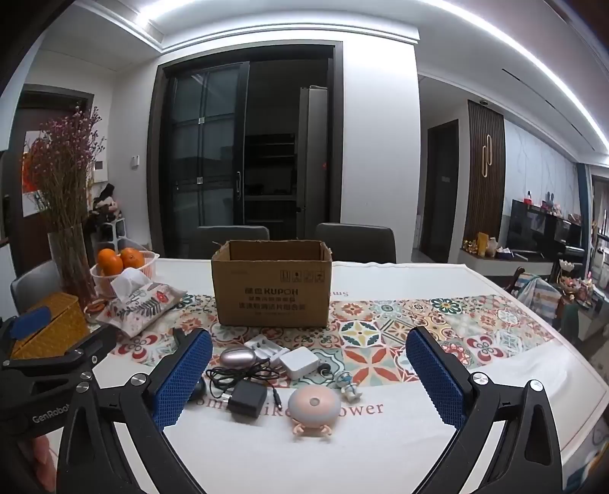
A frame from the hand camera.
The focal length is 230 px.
> Give me the range from the camera to the white battery holder at <267, 348>. Give it in cm.
40.3 centimeters
> how much behind the white charger at <301, 361> is the open cardboard box at <271, 285>
Give it in cm.
8.0 centimeters
> The white charger at <301, 361> to the pink round toy at <314, 407>, how far, in cm?
10.1 centimeters
> Tell me how far into the scene the point at <230, 160> sits, measured from the camera. Give it in cm.
159.9 centimeters
